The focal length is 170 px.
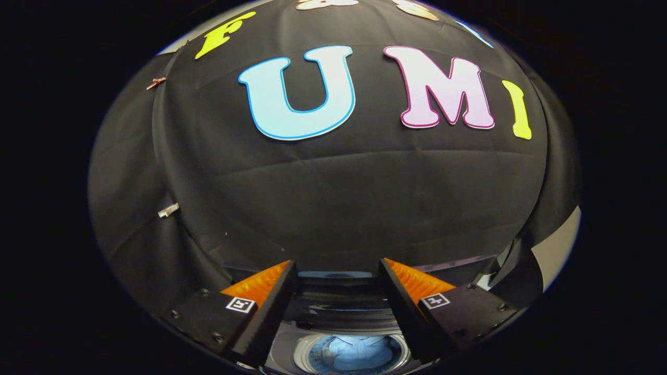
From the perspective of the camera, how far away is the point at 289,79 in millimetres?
334

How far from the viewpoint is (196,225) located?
51.9 cm

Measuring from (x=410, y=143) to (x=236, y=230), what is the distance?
0.681 meters

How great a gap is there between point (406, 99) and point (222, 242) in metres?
0.891

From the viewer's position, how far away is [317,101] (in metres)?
0.365

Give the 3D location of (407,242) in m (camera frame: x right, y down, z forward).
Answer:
(0.243, 0.193, 0.543)

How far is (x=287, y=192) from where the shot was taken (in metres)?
0.479

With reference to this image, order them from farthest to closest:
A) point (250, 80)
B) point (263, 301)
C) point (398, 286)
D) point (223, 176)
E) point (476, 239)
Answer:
1. point (476, 239)
2. point (223, 176)
3. point (250, 80)
4. point (398, 286)
5. point (263, 301)

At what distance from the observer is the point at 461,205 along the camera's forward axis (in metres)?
0.472

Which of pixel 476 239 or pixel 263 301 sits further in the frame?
pixel 476 239

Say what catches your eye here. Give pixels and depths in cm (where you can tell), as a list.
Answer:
- raised lid [338, 297]
- washing machine [285, 348]
- black cloth wall [354, 198]: 48.0 cm
- small clip [168, 210]

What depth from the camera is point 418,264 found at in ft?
1.932

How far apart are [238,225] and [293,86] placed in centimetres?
55.8

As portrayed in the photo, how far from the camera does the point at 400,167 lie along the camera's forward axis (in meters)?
0.436

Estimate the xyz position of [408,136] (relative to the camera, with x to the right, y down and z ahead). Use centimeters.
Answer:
(18.3, -17.4, 39.5)

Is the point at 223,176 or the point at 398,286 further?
the point at 223,176

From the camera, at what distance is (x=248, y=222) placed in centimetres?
53.7

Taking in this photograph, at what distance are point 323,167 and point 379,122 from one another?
0.199 m
